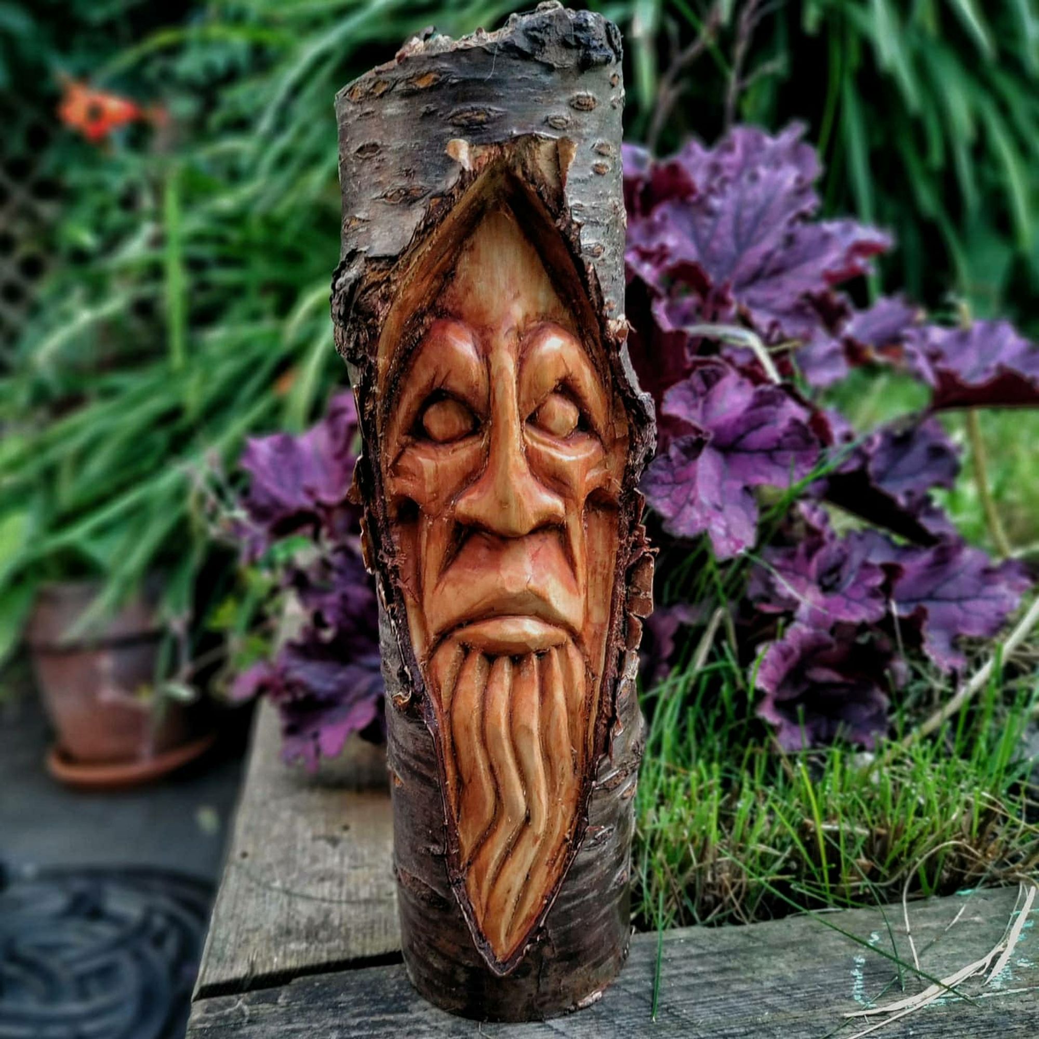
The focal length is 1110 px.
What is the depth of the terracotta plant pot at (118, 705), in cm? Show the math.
Edges: (91, 581), (91, 787)
Actual size ≈ 18.2 cm
Apparent size = 787 − 581 = 206 px
Depth = focal length × actual size / apparent size = 1110 × 18.2 / 206 = 98.1 cm
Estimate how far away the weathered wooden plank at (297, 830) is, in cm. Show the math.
Edges: (266, 700), (201, 998)
Actual size ≈ 11.8 cm
Apparent size = √((266 − 201)² + (998 − 700)²) = 305 px
Depth = focal length × actual size / apparent size = 1110 × 11.8 / 305 = 42.9 cm
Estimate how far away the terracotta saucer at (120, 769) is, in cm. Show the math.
Edges: (45, 759), (212, 745)
Actual size ≈ 15.5 cm
Apparent size = √((212 − 45)² + (759 − 745)²) = 168 px
Depth = focal length × actual size / apparent size = 1110 × 15.5 / 168 = 102.4 cm
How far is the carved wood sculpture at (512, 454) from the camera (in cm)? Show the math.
Edges: (467, 38), (550, 1017)
Actual size ≈ 27.6 cm
Apparent size = √((550 − 467)² + (1017 − 38)²) = 983 px
Depth = focal length × actual size / apparent size = 1110 × 27.6 / 983 = 31.2 cm
